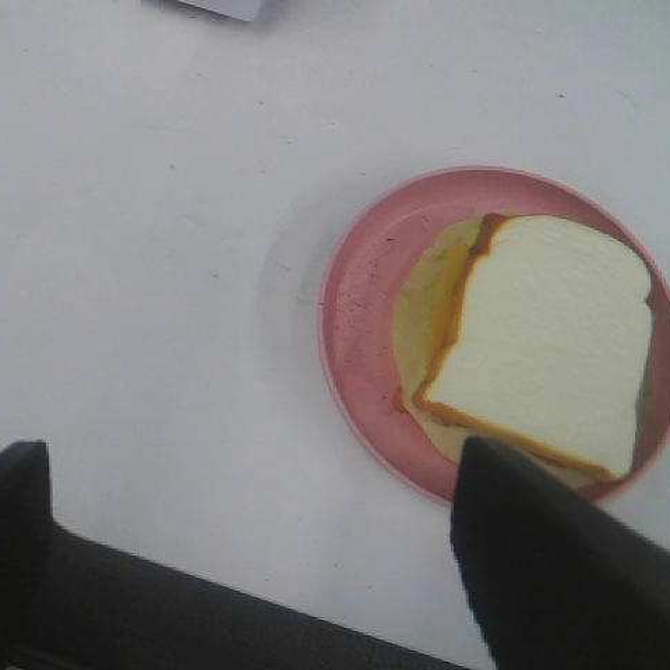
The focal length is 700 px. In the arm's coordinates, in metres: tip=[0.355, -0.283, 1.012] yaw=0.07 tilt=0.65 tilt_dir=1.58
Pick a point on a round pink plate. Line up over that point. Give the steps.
Round pink plate: at (359, 295)
Spot straight below the gripper: (215, 507)
Error right in the picture: about 0.086 m
Error up in the picture: about 0.125 m
Picture right, in the arm's axes = (cos(yaw), sin(yaw)) = (cos(0.07), sin(0.07)) = (0.998, 0.070)
Picture up, in the arm's axes = (-sin(yaw), cos(yaw)) = (-0.070, 0.998)
Move = error right * picture right + error up * picture up = 0.086 * (0.998, 0.070) + 0.125 * (-0.070, 0.998) = (0.077, 0.131) m
Target = tip + move = (0.355, -0.283) + (0.077, 0.131) = (0.432, -0.152) m
Length of the move = sqrt(0.077^2 + 0.131^2) = 0.152 m
Lined up before the move (within 0.02 m)? 0.152 >= 0.02, so no
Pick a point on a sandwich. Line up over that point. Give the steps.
Sandwich: at (545, 344)
Spot straight below the gripper: (215, 507)
Error right in the picture: about 0.171 m
Error up in the picture: about 0.083 m
Picture right, in the arm's axes = (cos(yaw), sin(yaw)) = (cos(0.07), sin(0.07)) = (0.998, 0.070)
Picture up, in the arm's axes = (-sin(yaw), cos(yaw)) = (-0.070, 0.998)
Move = error right * picture right + error up * picture up = 0.171 * (0.998, 0.070) + 0.083 * (-0.070, 0.998) = (0.165, 0.095) m
Target = tip + move = (0.355, -0.283) + (0.165, 0.095) = (0.520, -0.188) m
Length of the move = sqrt(0.165^2 + 0.095^2) = 0.190 m
Lined up before the move (within 0.02 m)? 0.190 >= 0.02, so no
